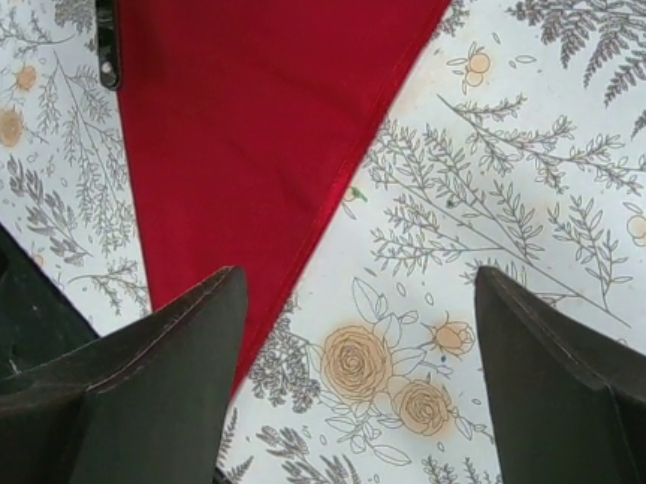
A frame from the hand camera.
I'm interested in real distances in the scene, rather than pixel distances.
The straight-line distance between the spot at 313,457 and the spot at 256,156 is 6.7in.
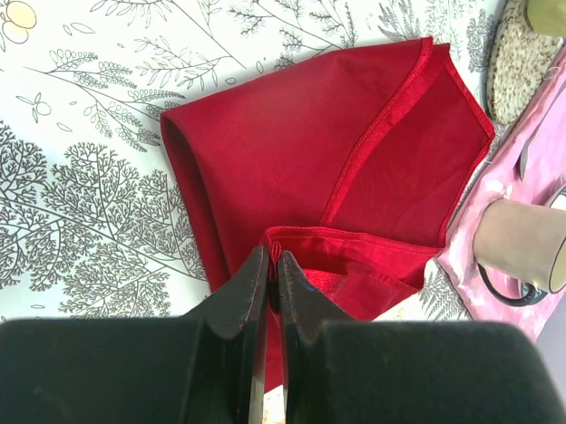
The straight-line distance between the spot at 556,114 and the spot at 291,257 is 19.5in.
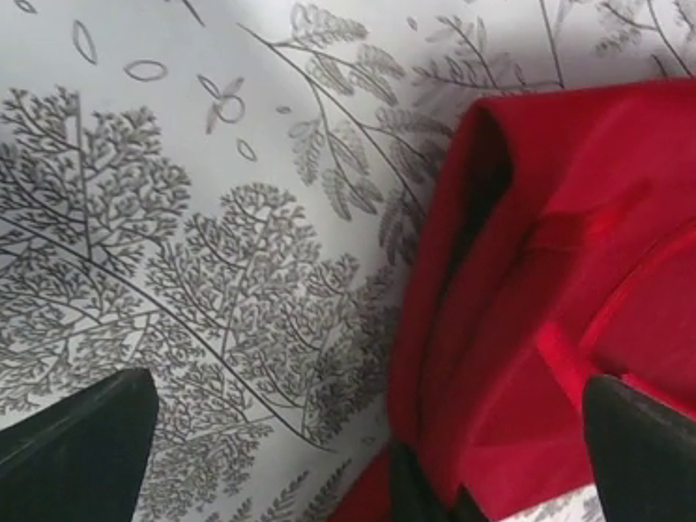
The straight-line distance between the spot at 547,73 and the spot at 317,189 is 2.8in.
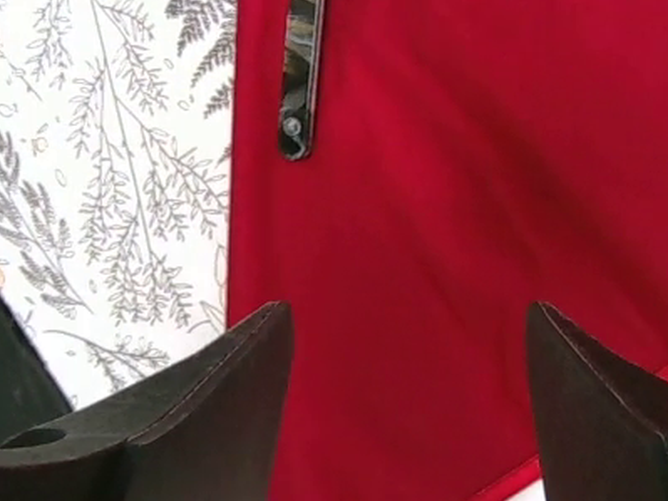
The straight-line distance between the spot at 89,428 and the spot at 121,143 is 8.2in.
